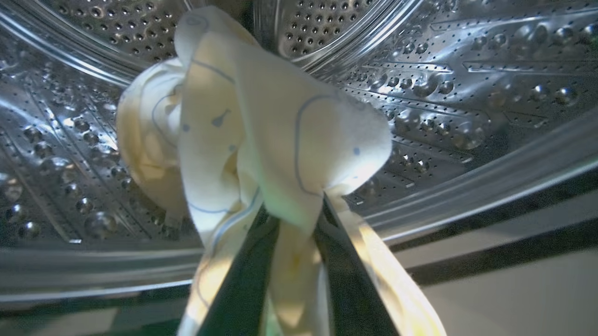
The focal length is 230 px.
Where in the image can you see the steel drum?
(467, 93)

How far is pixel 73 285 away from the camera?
11.0cm

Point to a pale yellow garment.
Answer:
[261,130]
